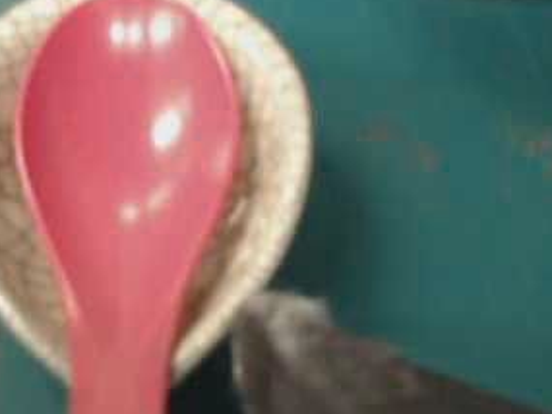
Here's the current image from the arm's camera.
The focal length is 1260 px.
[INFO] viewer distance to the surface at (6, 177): 22 centimeters.
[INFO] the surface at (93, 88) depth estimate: 23 centimeters.
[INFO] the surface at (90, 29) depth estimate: 23 centimeters.
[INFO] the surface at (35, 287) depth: 21 centimeters.
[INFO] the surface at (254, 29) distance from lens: 24 centimeters.
